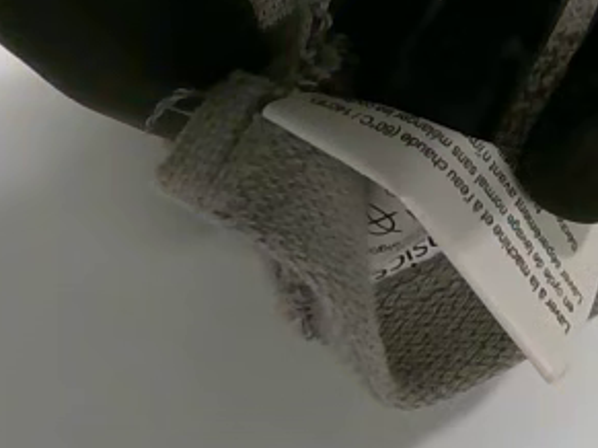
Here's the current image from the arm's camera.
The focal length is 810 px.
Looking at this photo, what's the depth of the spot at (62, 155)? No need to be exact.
about 0.15m
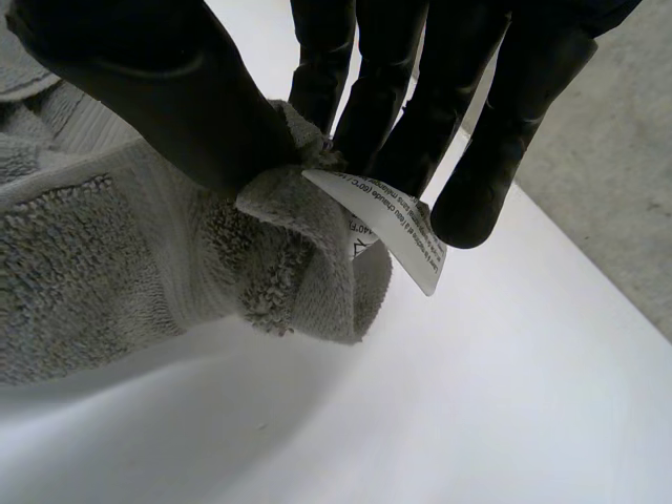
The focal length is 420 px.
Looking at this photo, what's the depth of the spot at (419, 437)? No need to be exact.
about 0.26m
